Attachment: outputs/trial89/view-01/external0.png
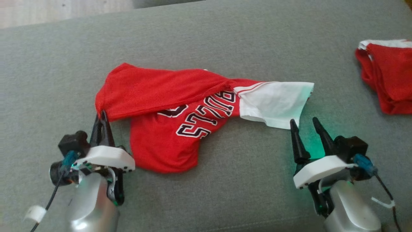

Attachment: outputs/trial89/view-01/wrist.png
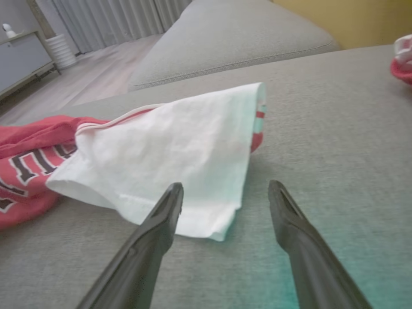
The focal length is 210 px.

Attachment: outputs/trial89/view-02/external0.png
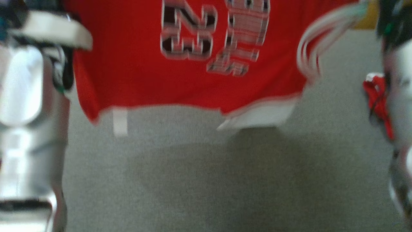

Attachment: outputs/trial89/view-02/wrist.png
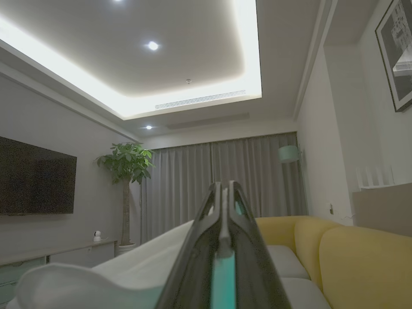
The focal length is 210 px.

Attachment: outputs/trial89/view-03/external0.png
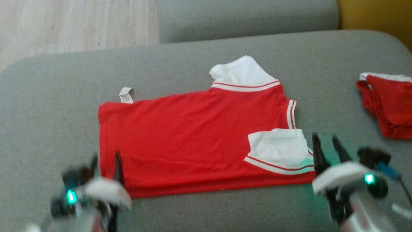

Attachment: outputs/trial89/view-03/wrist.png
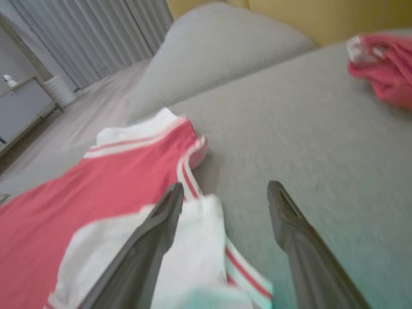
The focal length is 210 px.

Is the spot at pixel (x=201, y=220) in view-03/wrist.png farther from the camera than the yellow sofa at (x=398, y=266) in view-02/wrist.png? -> no
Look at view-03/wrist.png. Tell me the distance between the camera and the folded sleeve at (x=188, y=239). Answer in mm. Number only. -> 154
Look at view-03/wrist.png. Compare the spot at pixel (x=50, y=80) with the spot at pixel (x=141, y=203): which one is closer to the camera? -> spot at pixel (x=141, y=203)
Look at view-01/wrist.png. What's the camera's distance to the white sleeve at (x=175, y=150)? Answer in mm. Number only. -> 143
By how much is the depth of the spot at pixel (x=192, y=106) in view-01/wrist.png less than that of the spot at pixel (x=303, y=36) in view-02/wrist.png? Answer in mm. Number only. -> 1876
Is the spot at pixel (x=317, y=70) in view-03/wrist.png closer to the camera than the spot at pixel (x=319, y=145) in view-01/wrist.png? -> no
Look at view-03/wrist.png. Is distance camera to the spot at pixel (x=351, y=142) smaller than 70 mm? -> no
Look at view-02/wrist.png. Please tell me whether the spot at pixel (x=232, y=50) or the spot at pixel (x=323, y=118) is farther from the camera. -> spot at pixel (x=232, y=50)
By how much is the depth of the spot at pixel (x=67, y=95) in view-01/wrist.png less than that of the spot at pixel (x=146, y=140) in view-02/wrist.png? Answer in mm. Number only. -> 2224
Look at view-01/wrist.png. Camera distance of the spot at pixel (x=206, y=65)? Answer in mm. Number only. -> 525
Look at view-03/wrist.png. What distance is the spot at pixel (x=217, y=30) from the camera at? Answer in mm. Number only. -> 815
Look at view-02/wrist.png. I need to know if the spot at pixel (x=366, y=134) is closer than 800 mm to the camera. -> no
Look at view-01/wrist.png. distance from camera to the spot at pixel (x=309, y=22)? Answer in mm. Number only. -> 575
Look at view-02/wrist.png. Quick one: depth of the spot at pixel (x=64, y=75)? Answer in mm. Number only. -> 2647
